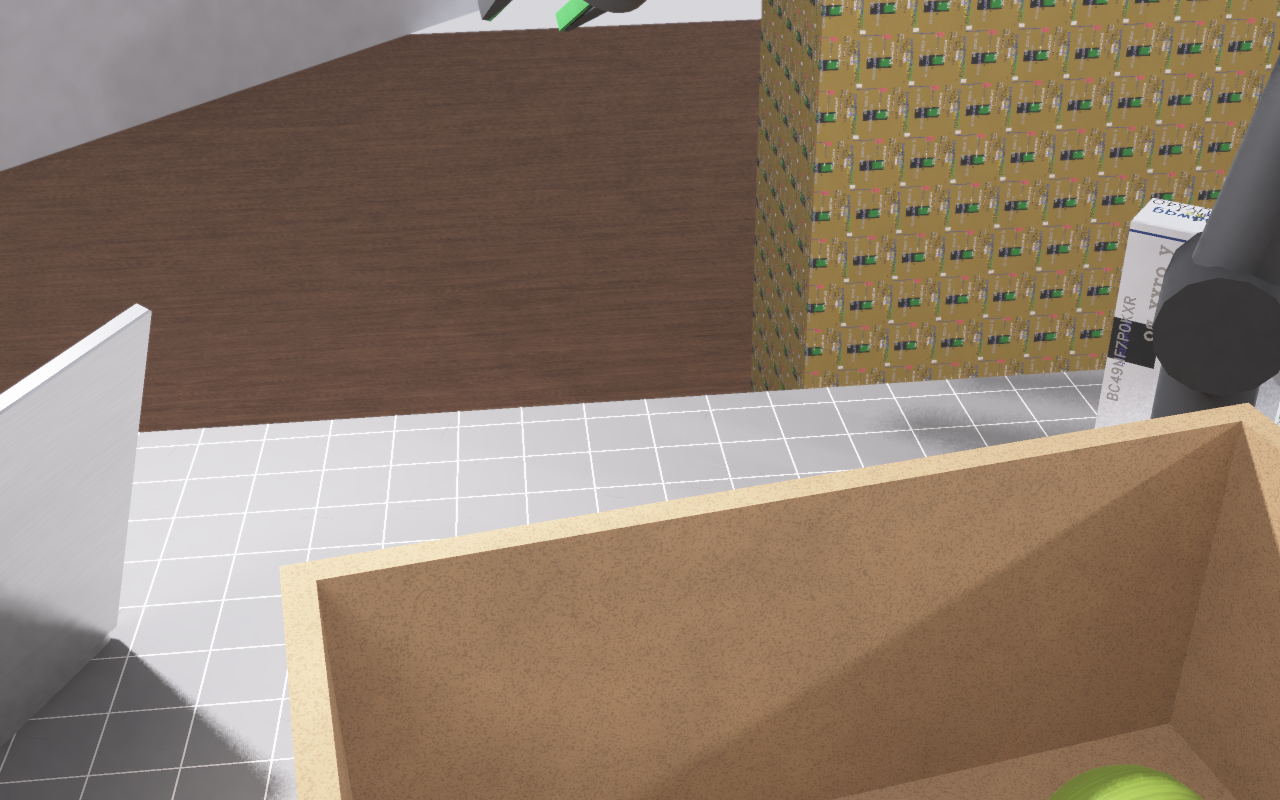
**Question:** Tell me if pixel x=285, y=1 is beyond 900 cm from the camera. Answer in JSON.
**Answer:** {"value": false}

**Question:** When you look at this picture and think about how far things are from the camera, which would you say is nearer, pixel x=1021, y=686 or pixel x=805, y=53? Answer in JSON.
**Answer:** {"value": "pixel x=1021, y=686"}

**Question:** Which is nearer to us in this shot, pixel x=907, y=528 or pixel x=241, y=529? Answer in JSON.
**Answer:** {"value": "pixel x=907, y=528"}

